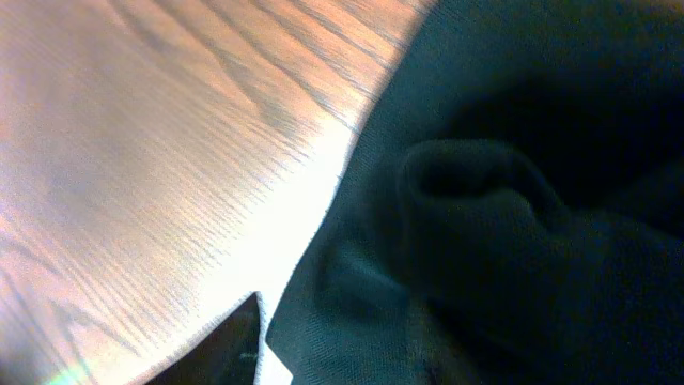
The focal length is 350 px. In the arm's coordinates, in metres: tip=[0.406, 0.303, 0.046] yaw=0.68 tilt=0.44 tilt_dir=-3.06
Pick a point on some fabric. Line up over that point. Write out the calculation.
Fabric: pixel (490, 271)
Going straight down, the gripper lands at: (380, 261)
Error right in the image ~ 0.038 m
Error up in the image ~ 0.009 m (as if seen from straight overhead; perspective puts the point's pixel below the landing spot)
Image right, in the arm's axes = (cos(yaw), sin(yaw)) = (cos(0.68), sin(0.68)) = (0.778, 0.629)
Image up, in the arm's axes = (-sin(yaw), cos(yaw)) = (-0.629, 0.778)
Move = error right * image right + error up * image up = 0.038 * (0.778, 0.629) + 0.009 * (-0.629, 0.778) = (0.024, 0.031) m
New position = tip + move = (0.406, 0.303) + (0.024, 0.031) = (0.430, 0.334) m
Length of the move = sqrt(0.024**2 + 0.031**2) = 0.039 m
Lined up already (within 0.02 m)? 0.039 >= 0.02, so no
